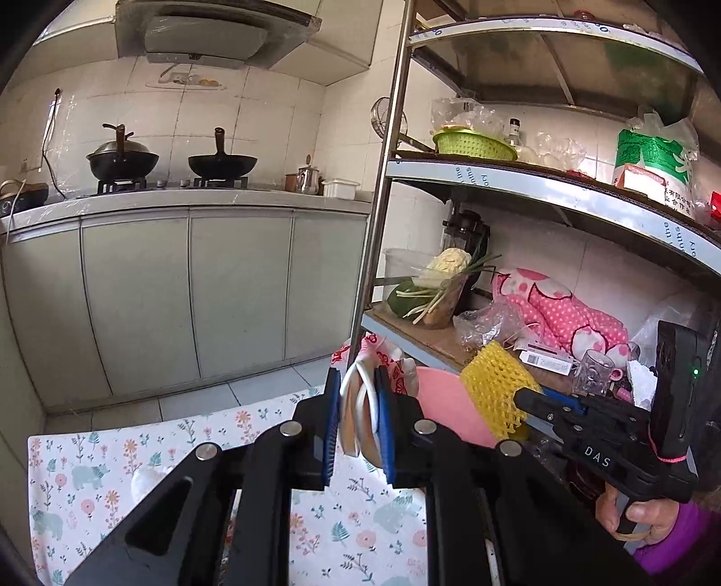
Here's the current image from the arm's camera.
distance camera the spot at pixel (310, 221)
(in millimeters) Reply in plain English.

1049 mm or so.

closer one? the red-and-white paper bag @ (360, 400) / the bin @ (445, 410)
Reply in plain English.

That would be the red-and-white paper bag.

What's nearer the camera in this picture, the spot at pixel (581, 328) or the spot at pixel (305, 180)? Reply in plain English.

It looks like the spot at pixel (581, 328) is nearer.

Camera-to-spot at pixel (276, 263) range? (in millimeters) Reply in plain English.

The depth is 1020 mm.

